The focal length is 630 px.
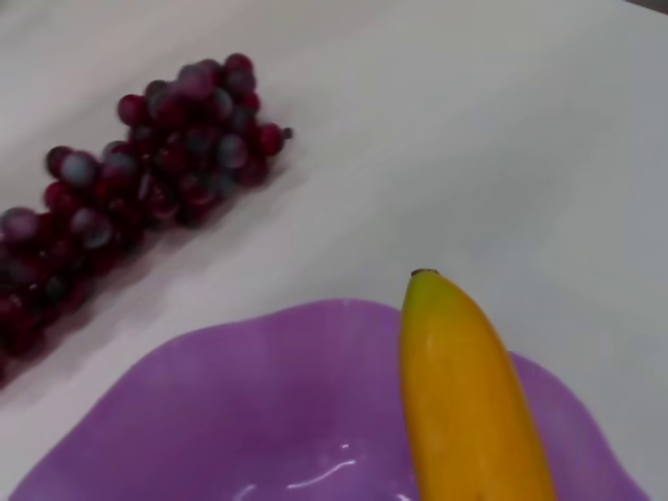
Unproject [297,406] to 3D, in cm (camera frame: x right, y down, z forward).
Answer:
(-1.7, 6.1, 24.9)

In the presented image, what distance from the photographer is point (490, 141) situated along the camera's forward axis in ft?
1.109

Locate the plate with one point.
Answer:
[260, 407]

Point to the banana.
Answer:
[466, 396]

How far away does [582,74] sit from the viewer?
36.5 centimetres

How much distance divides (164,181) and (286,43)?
15.1cm

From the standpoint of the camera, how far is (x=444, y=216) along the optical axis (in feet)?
1.014

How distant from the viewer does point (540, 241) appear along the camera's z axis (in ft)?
0.971

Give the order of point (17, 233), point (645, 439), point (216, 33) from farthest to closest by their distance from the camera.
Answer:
1. point (216, 33)
2. point (17, 233)
3. point (645, 439)

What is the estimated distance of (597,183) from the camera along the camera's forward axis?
0.314 meters

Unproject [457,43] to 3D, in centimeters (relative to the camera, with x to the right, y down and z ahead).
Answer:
(7.2, -12.9, 39.3)

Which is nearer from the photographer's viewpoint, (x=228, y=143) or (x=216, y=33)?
(x=228, y=143)

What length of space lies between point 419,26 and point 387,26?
2.0 cm

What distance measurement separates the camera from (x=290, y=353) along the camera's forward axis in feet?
0.819

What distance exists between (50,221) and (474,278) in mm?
194

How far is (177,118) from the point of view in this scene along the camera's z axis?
306mm

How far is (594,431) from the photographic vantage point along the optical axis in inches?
9.47

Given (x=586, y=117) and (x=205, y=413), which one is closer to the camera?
(x=205, y=413)

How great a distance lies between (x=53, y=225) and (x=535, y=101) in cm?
25.8
